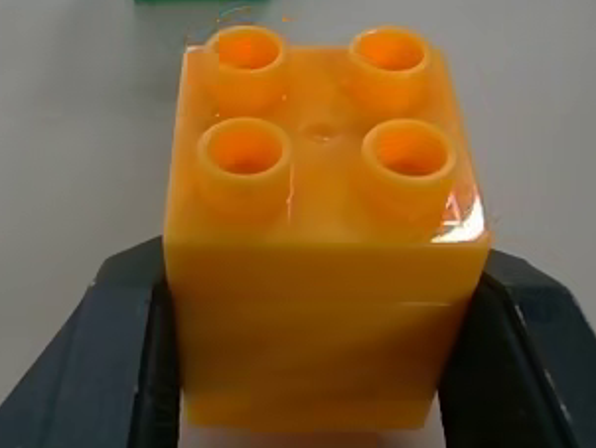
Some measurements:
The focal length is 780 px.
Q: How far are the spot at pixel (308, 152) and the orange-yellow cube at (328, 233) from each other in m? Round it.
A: About 0.01 meters.
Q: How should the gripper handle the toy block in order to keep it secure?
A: It should hold the block firmly by its two opposite flat sides.
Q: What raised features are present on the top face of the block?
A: Four round, hollow studs
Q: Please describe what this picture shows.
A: The picture shows an orange-yellow toy building block between two dark gripper fingers above a plain grey surface, with part of a green object visible at the top edge.
